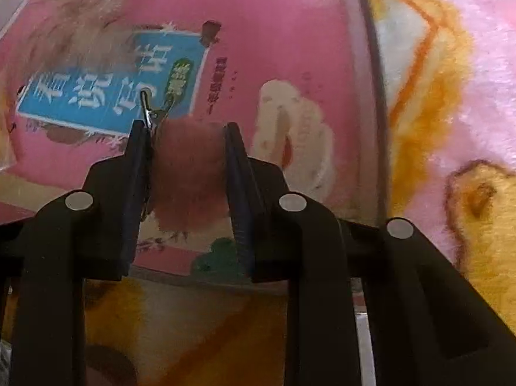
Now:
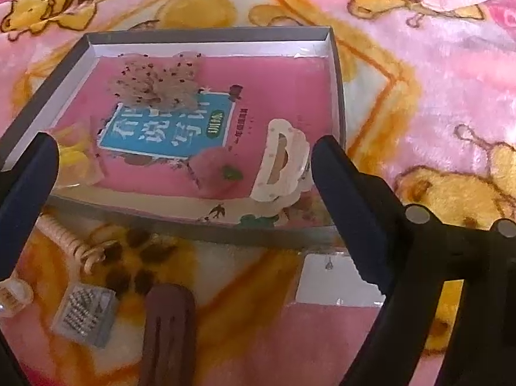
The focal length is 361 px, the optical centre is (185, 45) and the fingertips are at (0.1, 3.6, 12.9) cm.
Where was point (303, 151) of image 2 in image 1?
[316, 136]
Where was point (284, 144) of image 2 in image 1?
[287, 125]
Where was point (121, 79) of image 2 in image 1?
[56, 13]
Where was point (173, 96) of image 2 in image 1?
[121, 36]
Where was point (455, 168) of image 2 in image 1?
out of view
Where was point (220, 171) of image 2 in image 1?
[183, 159]
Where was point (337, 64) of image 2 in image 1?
out of view
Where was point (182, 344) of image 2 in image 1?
out of view
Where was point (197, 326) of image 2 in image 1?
out of view
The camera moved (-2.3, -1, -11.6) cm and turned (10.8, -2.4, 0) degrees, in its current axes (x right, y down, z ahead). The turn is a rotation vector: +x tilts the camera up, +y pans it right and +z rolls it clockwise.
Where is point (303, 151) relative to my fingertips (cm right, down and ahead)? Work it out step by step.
Same point in image 1: (316, 136)
Lens distortion: noticeable, but triangulation still works here
Corrected for the turn = (316, 136) rotated by (-10.8, 2.4, 0) degrees = (343, 215)
Disparity in y = 215 − 151 = 64 px
Pixels from centre = 215 − 45 = 170 px
Depth = (focal length × move down − pixels from centre × move ahead) ÷ disparity = (361 × (-1) − 170 × (-11.6)) ÷ 64 = (-361 − (-1972)) ÷ 64 = 1611 ÷ 64 = 25.2 cm
Right of the camera ≈ 8.8 cm
Down from the camera ≈ 8.0 cm
Offset = (right, down, depth) − fingertips = (8.8, 8.0, 25.2) − (0.1, 3.6, 12.9) = (8.7, 4.4, 12.3) cm
Would closing now pinch that exact spot? no
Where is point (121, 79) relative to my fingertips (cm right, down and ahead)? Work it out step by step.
Same point in image 1: (56, 13)
Lens distortion: too large to triangulate
Estimated depth ≈ 38.1 cm
Right of the camera ≈ -6.9 cm
Down from the camera ≈ 3.7 cm
Offset = (right, down, depth) − fingertips = (-6.9, 3.7, 38.1) − (0.1, 3.6, 12.9) = (-7.0, 0.1, 25.2) cm
Would closing now pinch that exact spot? no
